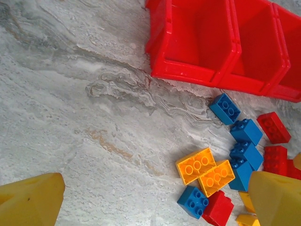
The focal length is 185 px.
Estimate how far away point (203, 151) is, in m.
0.29
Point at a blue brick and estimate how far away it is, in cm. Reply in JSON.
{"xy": [193, 200], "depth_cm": 25.8}
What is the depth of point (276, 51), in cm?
33.2
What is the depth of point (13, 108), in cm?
21.2
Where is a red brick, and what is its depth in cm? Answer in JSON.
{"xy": [218, 207], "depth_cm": 26.0}
